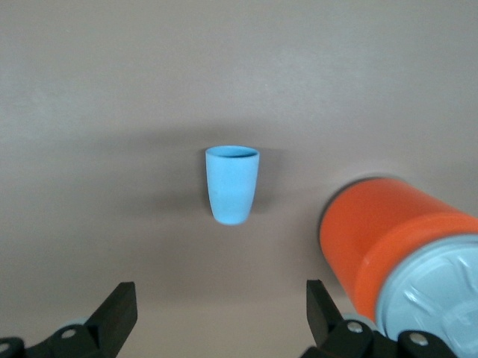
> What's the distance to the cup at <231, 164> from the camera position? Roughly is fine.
Close to 38 cm.
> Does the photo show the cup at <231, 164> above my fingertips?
Yes.
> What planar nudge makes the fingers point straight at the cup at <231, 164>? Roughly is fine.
Roughly 0 cm right and 5 cm up.
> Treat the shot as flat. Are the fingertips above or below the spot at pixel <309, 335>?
In the shot, the fingertips are above the spot at pixel <309, 335>.
